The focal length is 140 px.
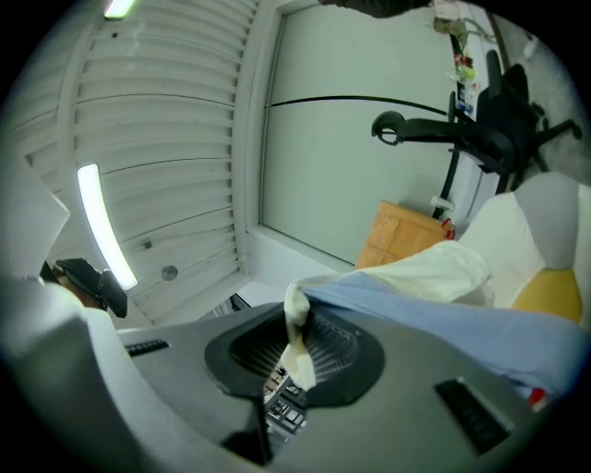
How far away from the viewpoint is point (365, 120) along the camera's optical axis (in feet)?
2.81

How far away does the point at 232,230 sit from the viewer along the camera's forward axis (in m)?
1.89

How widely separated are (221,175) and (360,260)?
1760mm

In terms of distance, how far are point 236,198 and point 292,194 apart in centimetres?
74.5

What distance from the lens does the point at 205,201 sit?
1428mm

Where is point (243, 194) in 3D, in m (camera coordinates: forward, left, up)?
(1.586, 0.659, 0.466)

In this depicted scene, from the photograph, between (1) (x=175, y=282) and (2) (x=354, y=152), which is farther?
(1) (x=175, y=282)

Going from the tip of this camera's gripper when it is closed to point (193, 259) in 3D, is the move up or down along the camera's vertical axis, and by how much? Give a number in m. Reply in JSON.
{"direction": "down", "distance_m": 0.278}

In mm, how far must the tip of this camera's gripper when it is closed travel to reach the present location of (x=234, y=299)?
4478

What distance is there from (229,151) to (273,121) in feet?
2.07

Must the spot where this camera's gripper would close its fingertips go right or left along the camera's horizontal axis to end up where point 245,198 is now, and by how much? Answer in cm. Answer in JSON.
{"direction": "left", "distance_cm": 63.7}

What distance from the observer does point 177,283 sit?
135.5 cm

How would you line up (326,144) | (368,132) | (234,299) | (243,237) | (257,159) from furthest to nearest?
1. (234,299)
2. (243,237)
3. (257,159)
4. (326,144)
5. (368,132)

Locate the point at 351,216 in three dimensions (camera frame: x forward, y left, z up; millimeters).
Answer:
(1202, -487, 147)

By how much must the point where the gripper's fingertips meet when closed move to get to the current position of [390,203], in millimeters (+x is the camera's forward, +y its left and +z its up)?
(720, -634, 250)

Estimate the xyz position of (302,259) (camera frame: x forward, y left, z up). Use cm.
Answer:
(148.5, -5.3, -28.7)

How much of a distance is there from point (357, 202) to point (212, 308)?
7.408ft

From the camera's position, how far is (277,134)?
1334mm

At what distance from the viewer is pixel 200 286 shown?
1663 mm

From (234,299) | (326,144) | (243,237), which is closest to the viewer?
(326,144)

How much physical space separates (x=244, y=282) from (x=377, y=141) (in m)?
2.51

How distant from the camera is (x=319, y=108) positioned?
100.8cm

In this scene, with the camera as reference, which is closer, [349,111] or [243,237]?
[349,111]

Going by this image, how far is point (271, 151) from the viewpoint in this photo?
4.733ft

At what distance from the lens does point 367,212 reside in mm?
1110

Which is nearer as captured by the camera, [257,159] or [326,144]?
[326,144]

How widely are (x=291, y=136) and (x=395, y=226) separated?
127.8 centimetres
